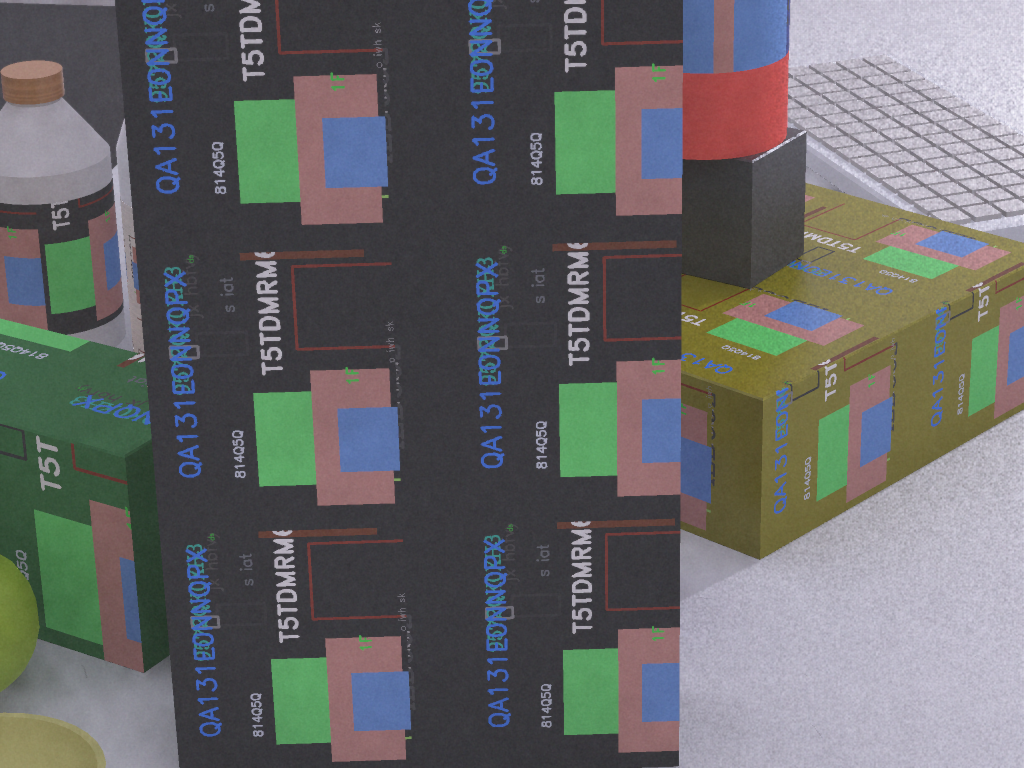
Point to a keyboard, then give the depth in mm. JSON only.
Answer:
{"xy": [909, 143], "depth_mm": 1571}

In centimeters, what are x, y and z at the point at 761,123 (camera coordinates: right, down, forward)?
(11.1, -11.6, 119.6)

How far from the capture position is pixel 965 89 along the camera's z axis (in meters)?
1.72

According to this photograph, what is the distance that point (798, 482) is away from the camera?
45.08 inches

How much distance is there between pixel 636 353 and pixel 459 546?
0.10 m

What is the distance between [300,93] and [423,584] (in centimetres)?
18.8

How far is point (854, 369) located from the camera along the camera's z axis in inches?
45.41

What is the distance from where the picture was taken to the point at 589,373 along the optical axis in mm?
927

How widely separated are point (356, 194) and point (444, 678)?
0.620 ft

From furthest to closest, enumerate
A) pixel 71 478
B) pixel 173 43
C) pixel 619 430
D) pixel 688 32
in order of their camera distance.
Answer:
pixel 688 32, pixel 71 478, pixel 619 430, pixel 173 43

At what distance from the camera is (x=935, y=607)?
110.0 cm

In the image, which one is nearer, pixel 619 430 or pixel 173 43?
pixel 173 43

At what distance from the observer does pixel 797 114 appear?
162.4 cm

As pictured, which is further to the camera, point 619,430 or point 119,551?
point 119,551

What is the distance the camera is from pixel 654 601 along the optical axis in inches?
37.97

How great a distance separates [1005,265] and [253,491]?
0.44 meters

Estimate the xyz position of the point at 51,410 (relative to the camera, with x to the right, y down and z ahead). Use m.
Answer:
(-0.182, 0.010, 1.064)

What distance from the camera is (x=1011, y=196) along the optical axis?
4.879 ft
